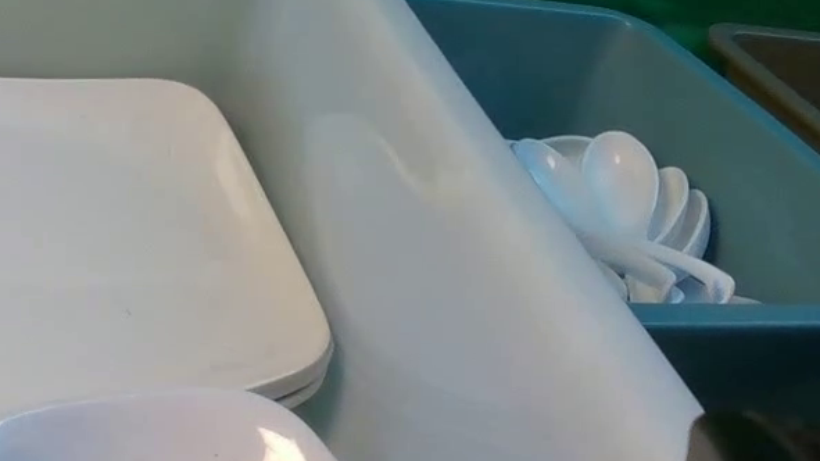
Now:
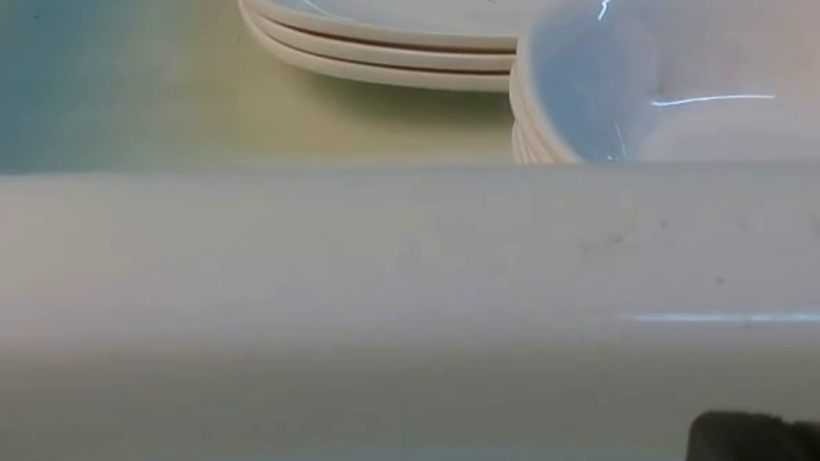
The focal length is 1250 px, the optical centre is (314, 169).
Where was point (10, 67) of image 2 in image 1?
out of view
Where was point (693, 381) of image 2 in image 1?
out of view
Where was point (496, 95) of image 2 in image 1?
out of view
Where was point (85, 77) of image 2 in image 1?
out of view
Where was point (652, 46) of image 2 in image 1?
out of view
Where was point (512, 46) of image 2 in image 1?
out of view
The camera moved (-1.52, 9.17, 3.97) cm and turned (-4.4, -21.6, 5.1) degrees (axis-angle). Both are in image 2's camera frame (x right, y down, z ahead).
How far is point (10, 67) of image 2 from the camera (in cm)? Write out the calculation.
Same point in image 1: out of view, so can't triangulate
Estimated depth ≈ 44.9 cm
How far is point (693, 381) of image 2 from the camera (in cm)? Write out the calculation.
Same point in image 1: out of view, so can't triangulate
Estimated depth ≈ 12.5 cm
